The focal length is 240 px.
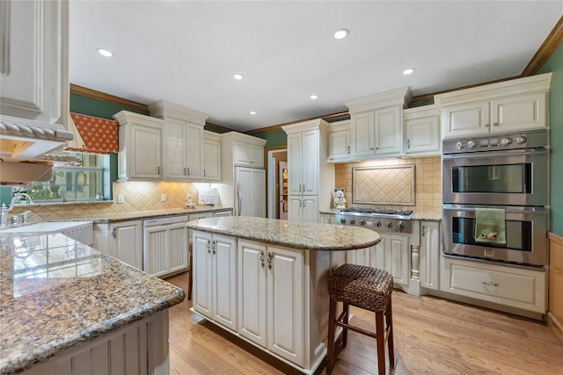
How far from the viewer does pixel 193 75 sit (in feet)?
9.03

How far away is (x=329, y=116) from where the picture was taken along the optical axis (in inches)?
164

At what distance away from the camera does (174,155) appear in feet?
12.3

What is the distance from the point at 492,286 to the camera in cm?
250

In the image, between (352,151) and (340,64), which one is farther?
(352,151)

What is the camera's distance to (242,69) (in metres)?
2.62

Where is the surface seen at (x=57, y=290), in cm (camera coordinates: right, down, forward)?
(-77, 35, 83)

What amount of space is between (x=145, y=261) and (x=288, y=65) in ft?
9.67

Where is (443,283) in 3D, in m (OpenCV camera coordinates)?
(1.84, 1.09, 2.76)

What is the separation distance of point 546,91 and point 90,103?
200 inches

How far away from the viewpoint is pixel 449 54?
7.62ft

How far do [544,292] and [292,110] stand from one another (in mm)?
3619

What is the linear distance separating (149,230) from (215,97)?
2.01 metres

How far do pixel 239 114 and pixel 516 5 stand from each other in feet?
11.3

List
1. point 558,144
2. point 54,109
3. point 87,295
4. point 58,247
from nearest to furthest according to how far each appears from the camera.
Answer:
point 54,109 < point 87,295 < point 58,247 < point 558,144

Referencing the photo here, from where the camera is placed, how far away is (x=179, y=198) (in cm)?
420

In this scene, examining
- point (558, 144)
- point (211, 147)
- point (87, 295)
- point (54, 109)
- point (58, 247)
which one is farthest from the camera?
point (211, 147)

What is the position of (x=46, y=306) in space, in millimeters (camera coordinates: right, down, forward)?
(-705, 356, 730)

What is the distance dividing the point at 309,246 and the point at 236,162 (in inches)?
128

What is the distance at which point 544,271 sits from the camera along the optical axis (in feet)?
7.49

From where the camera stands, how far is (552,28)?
1.95 metres

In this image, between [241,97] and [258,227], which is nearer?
[258,227]
